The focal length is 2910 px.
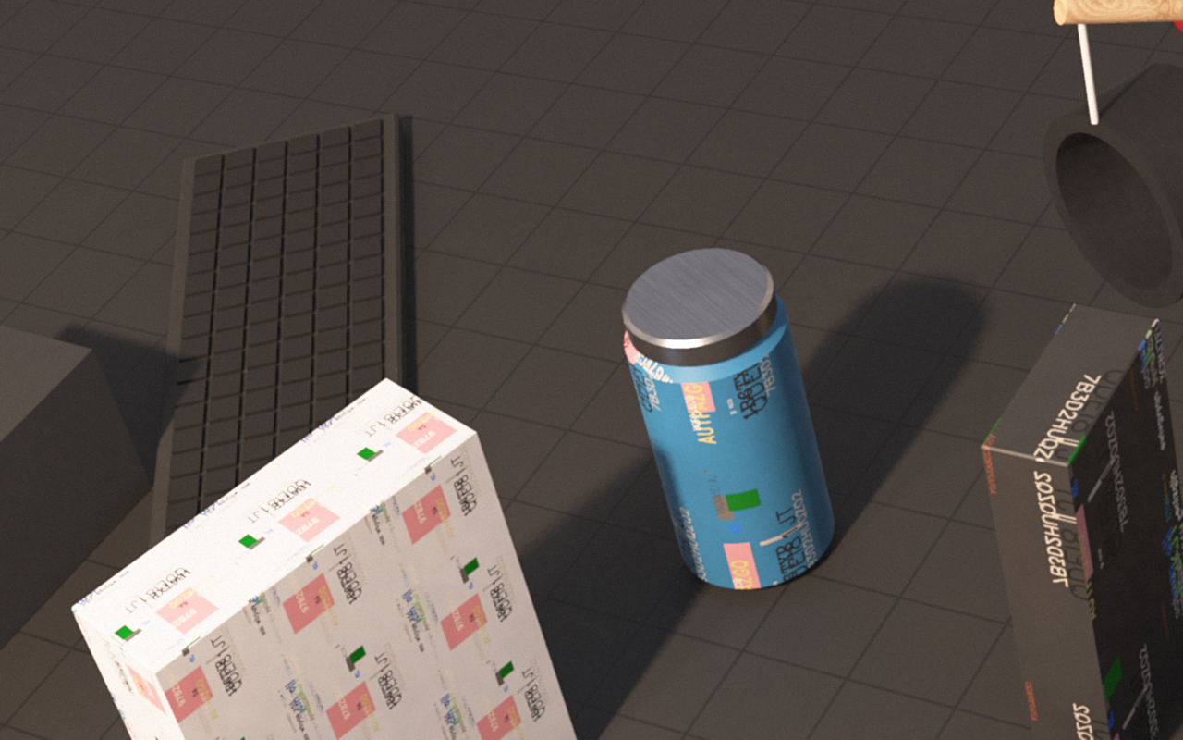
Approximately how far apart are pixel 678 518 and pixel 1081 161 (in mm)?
242

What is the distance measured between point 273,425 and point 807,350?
0.899 feet

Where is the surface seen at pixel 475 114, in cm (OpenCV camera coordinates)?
(-6.7, -14.9, 169.4)

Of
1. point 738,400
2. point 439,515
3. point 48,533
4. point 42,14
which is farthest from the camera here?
point 42,14

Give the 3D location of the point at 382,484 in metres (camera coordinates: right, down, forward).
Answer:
(-0.082, 0.045, 1.148)

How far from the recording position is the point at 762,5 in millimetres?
1715

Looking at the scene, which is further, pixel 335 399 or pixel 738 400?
pixel 335 399

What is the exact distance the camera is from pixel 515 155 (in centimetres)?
165.2

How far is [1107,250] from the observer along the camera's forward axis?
127.9cm

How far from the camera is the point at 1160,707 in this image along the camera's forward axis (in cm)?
121.8

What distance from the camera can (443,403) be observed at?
1.50 meters

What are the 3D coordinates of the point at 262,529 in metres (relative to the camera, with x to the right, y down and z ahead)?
(-0.129, 0.063, 1.143)

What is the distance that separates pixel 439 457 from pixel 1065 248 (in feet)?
1.49

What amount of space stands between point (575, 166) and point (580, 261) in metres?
0.09

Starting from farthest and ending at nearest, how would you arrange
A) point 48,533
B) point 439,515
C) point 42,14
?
1. point 42,14
2. point 48,533
3. point 439,515

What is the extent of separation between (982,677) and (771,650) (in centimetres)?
9.9

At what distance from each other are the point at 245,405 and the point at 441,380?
0.334ft

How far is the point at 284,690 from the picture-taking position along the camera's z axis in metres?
1.14

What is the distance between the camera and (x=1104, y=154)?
4.203ft

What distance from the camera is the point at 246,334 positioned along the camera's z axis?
155.4 cm

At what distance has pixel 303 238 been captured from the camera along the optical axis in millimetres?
1606

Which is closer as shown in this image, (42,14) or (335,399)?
(335,399)
